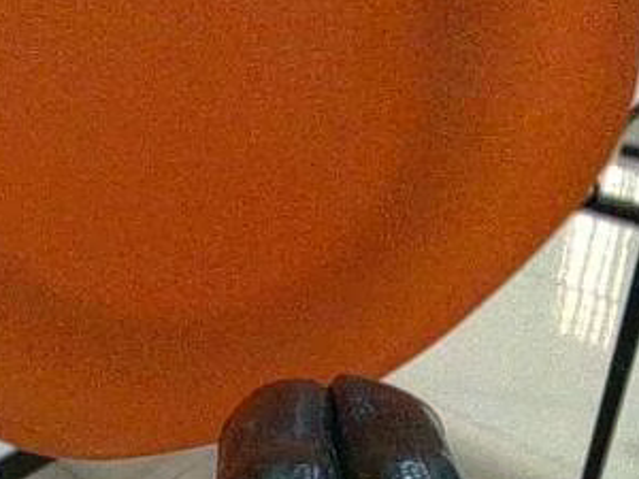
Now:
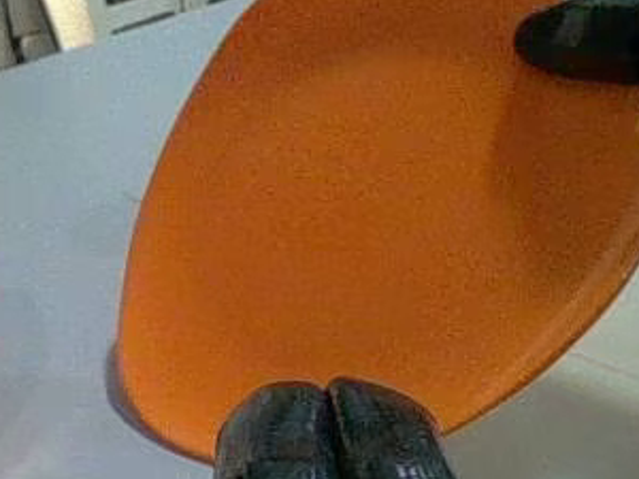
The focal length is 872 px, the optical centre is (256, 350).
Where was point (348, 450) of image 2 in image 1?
on the gripper
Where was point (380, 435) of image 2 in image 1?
on the gripper
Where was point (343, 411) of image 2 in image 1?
on the gripper
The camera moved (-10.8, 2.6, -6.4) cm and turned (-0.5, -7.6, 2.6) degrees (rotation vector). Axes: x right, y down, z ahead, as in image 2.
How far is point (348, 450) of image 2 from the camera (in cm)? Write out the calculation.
Same point in image 1: it moves with the camera, so can't triangulate
Depth by eye: about 7.9 cm
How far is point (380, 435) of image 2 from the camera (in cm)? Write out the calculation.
Same point in image 1: it moves with the camera, so can't triangulate
Depth by eye: about 7.9 cm
